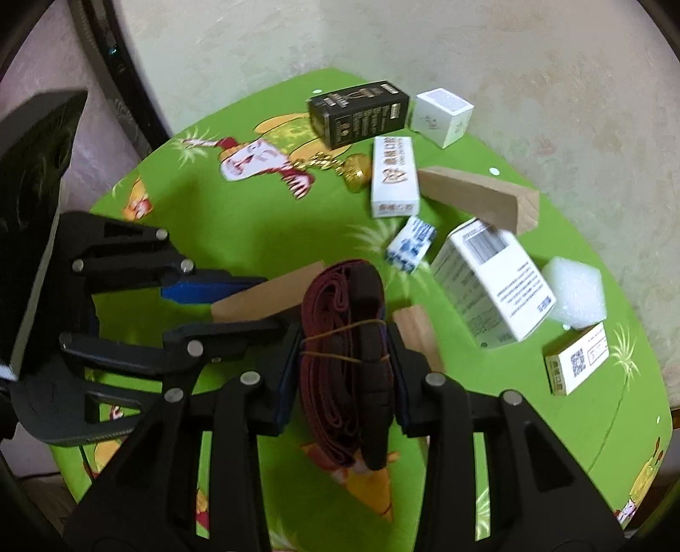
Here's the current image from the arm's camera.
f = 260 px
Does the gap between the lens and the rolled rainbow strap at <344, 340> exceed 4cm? yes
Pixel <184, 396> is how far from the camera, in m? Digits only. 0.063
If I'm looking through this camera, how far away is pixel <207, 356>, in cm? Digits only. 9.5
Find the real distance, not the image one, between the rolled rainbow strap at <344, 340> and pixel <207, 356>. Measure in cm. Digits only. 6.0
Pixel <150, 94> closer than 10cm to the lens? no
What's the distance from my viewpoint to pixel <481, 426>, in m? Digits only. 0.062
